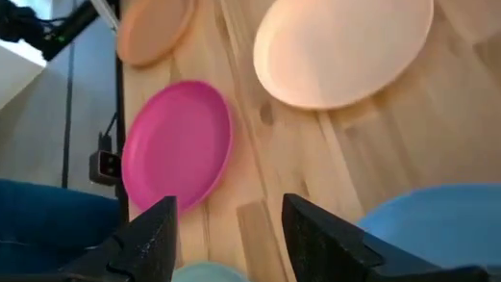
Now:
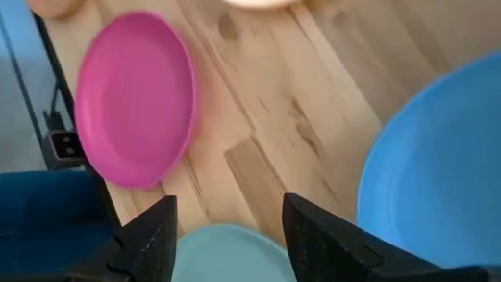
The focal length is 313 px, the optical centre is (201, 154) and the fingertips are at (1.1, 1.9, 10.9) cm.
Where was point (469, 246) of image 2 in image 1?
out of view
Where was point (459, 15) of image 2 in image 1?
[433, 152]
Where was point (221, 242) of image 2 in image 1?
[213, 280]
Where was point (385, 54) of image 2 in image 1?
[377, 164]
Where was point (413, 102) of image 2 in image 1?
[387, 201]
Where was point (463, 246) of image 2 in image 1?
out of view
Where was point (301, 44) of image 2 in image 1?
[318, 142]
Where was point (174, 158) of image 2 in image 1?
[196, 199]
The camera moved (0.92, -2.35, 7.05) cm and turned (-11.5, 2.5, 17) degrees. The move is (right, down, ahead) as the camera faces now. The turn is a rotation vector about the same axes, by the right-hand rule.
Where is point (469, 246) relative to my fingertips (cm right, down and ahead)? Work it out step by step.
Same point in image 1: out of view, so can't triangulate
Depth by eye ≈ 19.6 cm
Right of the camera ≈ 17.0 cm
Down from the camera ≈ 5.9 cm
Offset = (right, down, depth) − fingertips = (17.0, 5.9, 19.6) − (1.1, 1.9, 10.9) = (15.9, 4.0, 8.7) cm
Would closing now pinch that exact spot? no
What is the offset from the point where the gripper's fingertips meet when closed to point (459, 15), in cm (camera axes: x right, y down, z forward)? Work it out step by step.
Same point in image 1: (433, 152)
Lens distortion: small
Corrected for the turn = (433, 152) rotated by (11.5, -2.5, -17) degrees = (402, 23)
Shift in x = 402 − 459 = -57 px
Pixels from centre = 402 − 201 = 201 px
Depth = (focal length × move right − pixels from centre × move ahead) ÷ shift = (313 × 0.92 − 201 × 7.05) ÷ (-57) = (287.96 − 1417.05) ÷ (-57) = -1129.09 ÷ (-57) = 19.8 cm
Right of the camera ≈ 16.5 cm
Down from the camera ≈ -8.9 cm
Offset = (right, down, depth) − fingertips = (16.5, -8.9, 19.8) − (1.1, 1.9, 10.9) = (15.4, -10.8, 8.9) cm
Would closing now pinch that exact spot? no
